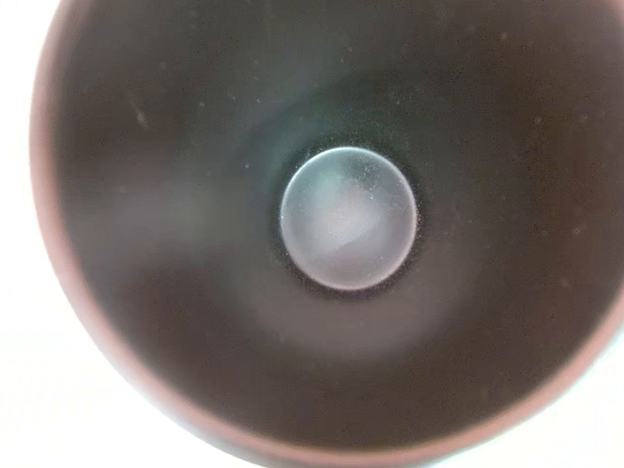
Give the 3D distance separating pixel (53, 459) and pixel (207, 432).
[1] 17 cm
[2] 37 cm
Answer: [1] 17 cm
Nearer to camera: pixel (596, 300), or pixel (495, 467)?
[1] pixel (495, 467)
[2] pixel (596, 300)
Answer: [2] pixel (596, 300)
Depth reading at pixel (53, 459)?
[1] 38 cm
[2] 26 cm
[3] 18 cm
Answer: [3] 18 cm
